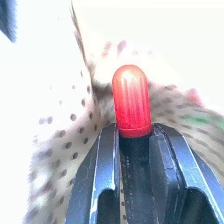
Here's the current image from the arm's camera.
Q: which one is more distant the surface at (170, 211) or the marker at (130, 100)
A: The more distant is the marker at (130, 100).
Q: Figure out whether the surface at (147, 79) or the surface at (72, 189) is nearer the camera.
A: The surface at (72, 189), it seems.
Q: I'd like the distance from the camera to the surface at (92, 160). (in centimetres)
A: About 6.7 centimeters.
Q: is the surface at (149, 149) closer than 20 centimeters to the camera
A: Yes
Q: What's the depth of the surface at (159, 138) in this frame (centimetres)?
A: 7.4 centimeters from the camera.
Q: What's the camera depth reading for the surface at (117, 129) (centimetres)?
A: Somewhere near 9.0 centimeters.
